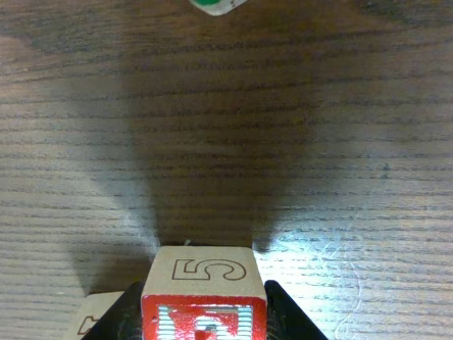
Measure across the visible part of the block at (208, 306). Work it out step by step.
Real span ≈ 2.9 cm
Opposite edges: (142, 306), (266, 306)
Span in pixels = 266 - 142 = 124 px
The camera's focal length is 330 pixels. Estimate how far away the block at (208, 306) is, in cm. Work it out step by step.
Distance = focal length × real span / span in pixels = 330 × 2.9 / 124 = 7.7 cm
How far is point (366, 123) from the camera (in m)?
0.09
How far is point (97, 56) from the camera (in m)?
0.09
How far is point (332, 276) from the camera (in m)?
0.11
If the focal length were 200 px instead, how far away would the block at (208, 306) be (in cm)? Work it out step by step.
Distance = focal length × real span / span in pixels = 200 × 2.9 / 124 = 4.7 cm
